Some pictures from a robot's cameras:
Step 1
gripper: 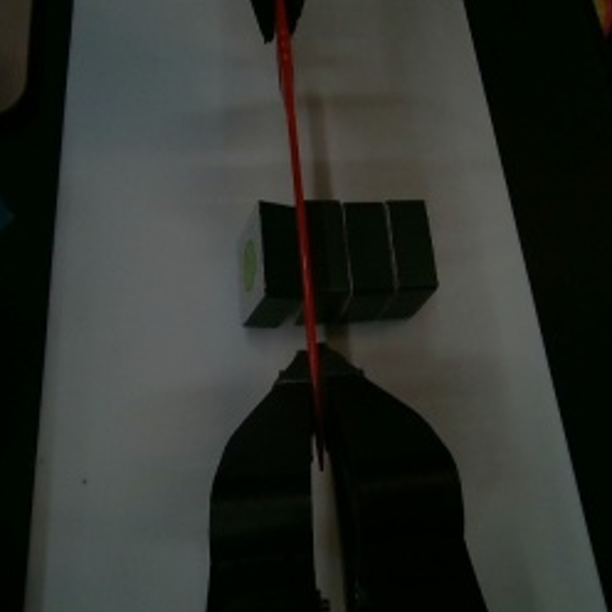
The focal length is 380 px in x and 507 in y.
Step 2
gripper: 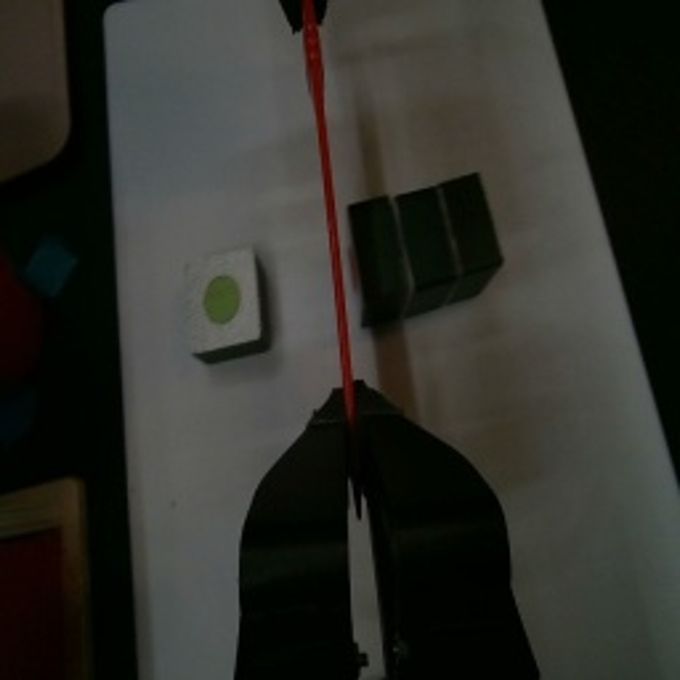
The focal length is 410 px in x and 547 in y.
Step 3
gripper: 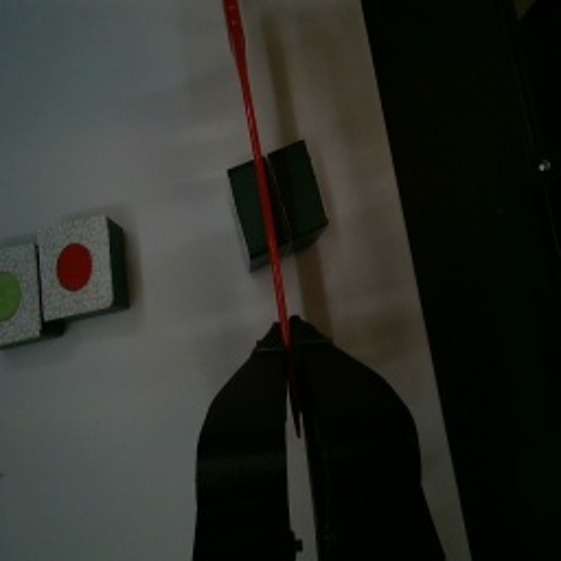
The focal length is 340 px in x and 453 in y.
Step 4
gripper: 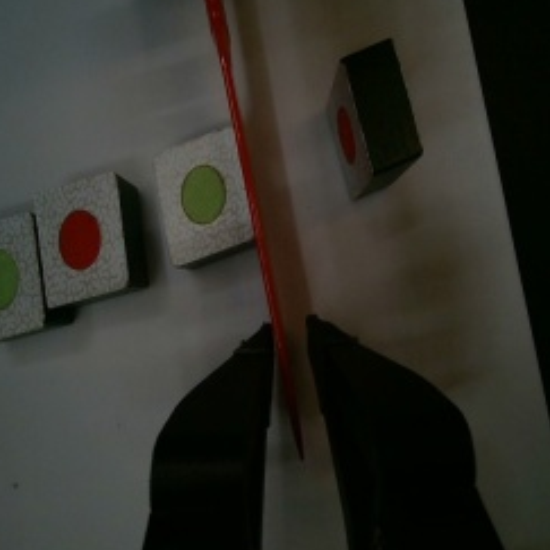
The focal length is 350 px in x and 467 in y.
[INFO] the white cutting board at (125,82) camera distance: 17.3 cm
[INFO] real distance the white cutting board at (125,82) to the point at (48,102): 3.9 cm
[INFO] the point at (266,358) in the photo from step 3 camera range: 10.5 cm
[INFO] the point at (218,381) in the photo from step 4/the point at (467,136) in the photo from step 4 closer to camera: the point at (218,381) in the photo from step 4
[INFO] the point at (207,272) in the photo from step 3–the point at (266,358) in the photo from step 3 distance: 9.5 cm
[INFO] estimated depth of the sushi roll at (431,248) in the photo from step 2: 18.2 cm
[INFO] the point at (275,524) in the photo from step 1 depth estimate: 7.1 cm
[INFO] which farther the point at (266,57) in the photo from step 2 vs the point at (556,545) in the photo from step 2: the point at (266,57) in the photo from step 2
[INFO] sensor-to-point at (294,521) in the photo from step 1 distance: 7.1 cm
